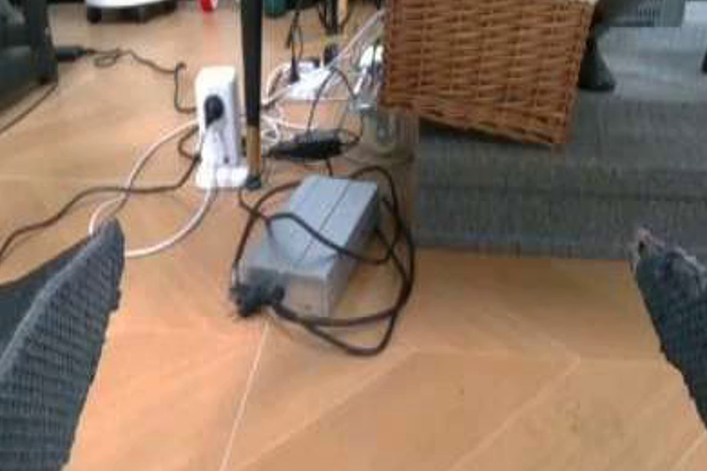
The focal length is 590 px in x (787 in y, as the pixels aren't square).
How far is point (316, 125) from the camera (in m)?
1.345
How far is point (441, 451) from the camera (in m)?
0.615
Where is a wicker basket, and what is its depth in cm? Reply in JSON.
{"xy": [486, 40], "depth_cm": 85.9}
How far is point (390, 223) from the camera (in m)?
0.976
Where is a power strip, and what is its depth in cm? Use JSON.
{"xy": [292, 261], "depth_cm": 81.8}
